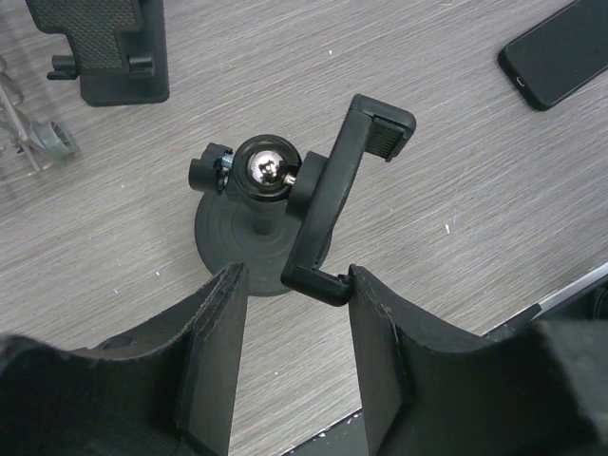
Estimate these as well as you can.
Operator: What's the sideways correction so the jaws line up with the black folding stand seen at <117, 40>?
1. 12.7 cm to the right
2. 12.7 cm to the left
Robot: 2. 12.7 cm to the left
Operator: Depth to the black folding stand seen at <117, 40>, please.
1. 13.6 cm
2. 3.8 cm
3. 7.1 cm
4. 25.9 cm
Robot: 4. 25.9 cm
Operator: I need the approach-axis distance from the fingertips to the phone seen at <560, 54>.
1. 51.7 cm
2. 27.9 cm
3. 95.8 cm
Robot: 2. 27.9 cm
Operator: How far is the phone seen at <560, 54> laterally from where the fingertips are?
1. 25.6 cm to the right
2. 25.6 cm to the left
Robot: 1. 25.6 cm to the right
